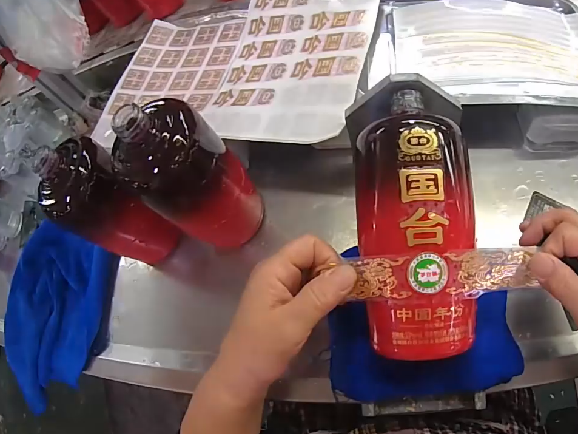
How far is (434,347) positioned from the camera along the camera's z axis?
229 mm

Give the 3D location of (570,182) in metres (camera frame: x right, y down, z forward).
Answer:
(0.294, -0.040, 0.312)

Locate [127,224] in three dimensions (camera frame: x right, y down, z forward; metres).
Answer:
(-0.161, 0.007, 0.344)

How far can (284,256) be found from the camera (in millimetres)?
248

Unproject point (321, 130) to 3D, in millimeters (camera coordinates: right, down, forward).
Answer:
(27, -76, 322)

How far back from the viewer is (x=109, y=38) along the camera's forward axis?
1.875 feet

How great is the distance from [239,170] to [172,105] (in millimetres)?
91

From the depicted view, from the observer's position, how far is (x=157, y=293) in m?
0.43

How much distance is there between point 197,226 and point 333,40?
0.794ft

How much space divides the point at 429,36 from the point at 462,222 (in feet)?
0.82

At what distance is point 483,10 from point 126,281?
541 millimetres

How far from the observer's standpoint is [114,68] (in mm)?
549

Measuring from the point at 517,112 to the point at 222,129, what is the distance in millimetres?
315

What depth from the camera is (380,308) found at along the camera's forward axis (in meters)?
0.23

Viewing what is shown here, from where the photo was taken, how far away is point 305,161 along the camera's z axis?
397 mm

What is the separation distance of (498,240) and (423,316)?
0.15 metres

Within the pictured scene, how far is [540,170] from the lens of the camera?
1.067 feet

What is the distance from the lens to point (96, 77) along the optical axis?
0.56 m
